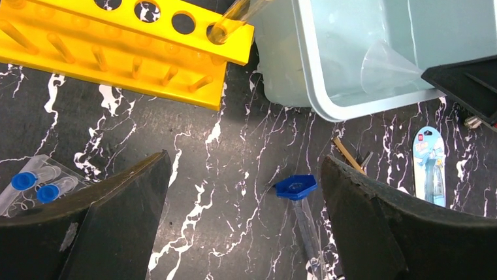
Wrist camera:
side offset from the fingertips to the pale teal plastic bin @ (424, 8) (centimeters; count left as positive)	-26.1
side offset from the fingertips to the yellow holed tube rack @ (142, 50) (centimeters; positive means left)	11.4
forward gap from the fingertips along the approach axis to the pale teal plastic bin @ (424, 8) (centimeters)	31.0
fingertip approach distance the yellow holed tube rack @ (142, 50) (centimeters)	18.0
